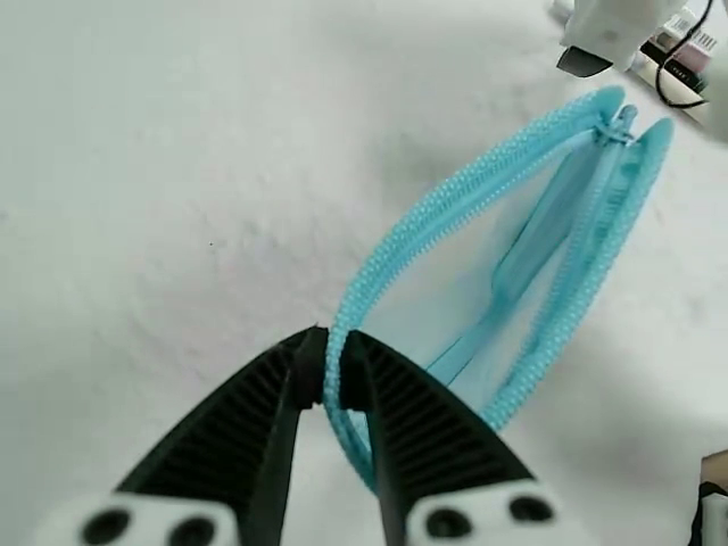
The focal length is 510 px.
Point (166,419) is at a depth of 12.3 inches.
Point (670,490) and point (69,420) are 13.9 inches apart.
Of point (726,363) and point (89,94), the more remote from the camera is point (89,94).
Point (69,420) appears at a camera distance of 12.4 inches.
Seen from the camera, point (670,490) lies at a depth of 11.3 inches.
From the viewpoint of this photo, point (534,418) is 11.7 inches away.
